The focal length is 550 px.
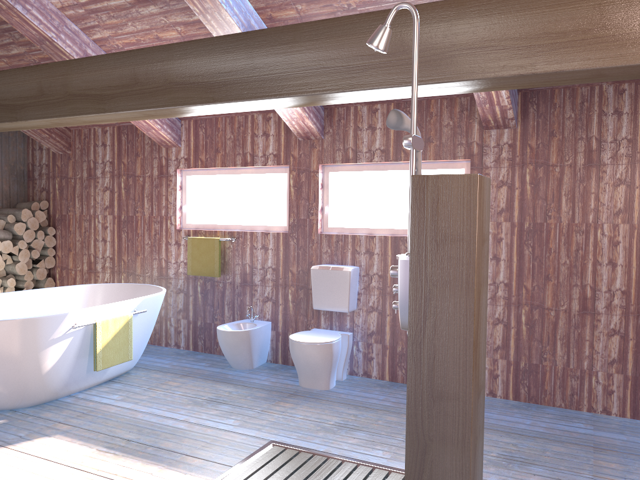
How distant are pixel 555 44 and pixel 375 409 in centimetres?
251

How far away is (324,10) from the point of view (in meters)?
3.55

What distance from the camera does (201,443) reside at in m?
3.18

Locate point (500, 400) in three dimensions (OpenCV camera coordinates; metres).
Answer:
(1.30, 1.16, 4.00)

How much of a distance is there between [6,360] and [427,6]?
3220mm

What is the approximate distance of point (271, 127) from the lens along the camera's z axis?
4.86 meters

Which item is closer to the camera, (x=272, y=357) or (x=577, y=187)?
(x=577, y=187)

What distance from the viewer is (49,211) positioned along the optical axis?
622cm

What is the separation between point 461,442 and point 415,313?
1.67ft

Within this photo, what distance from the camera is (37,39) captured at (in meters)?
4.11

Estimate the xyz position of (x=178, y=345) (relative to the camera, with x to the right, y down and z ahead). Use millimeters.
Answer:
(-1385, 1036, 5422)

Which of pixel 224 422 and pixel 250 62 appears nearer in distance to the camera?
pixel 250 62

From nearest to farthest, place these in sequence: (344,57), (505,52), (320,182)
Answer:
(505,52) < (344,57) < (320,182)

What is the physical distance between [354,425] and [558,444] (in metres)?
1.21

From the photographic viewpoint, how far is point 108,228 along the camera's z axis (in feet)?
19.0

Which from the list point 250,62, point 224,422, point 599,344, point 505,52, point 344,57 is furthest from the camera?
point 599,344

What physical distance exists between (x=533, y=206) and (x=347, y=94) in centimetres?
171

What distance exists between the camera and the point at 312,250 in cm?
471

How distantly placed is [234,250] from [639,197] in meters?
3.24

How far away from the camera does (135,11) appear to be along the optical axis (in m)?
3.94

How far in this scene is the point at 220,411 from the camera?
3.70m

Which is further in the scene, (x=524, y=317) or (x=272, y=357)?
(x=272, y=357)

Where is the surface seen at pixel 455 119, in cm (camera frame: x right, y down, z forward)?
(101, -90, 413)
